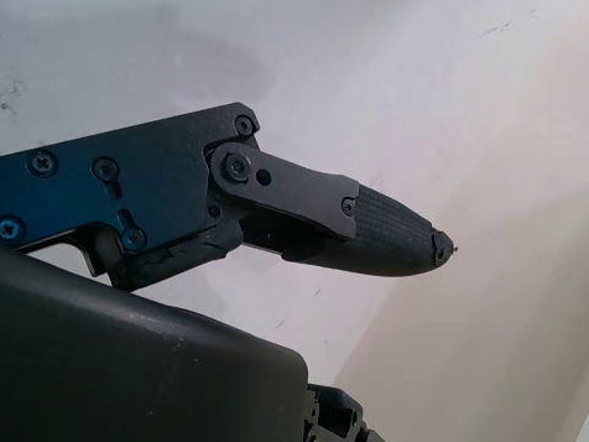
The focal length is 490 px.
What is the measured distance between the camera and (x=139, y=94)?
16.9 cm

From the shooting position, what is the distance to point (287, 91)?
0.232 meters

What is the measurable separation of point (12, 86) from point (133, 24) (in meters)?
0.045

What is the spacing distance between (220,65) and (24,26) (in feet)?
0.253

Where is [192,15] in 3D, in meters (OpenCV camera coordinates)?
(-0.038, -0.075, 0.178)

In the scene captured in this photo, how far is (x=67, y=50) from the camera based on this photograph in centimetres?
14.6

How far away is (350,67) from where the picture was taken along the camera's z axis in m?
0.265

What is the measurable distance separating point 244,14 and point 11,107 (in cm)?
9.9

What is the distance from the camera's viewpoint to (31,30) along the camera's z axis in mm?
136

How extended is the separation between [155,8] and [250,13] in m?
0.047

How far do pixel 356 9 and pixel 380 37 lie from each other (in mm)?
29

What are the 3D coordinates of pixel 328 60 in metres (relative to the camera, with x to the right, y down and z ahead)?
(0.017, -0.082, 0.249)

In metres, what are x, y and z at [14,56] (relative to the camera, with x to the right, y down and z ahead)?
(-0.079, -0.047, 0.134)

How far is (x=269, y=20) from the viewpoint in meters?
0.209

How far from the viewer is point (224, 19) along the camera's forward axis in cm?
19.0

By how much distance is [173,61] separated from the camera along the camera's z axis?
0.581 ft

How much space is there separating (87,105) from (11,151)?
0.092ft

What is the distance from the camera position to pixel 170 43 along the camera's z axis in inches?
6.86
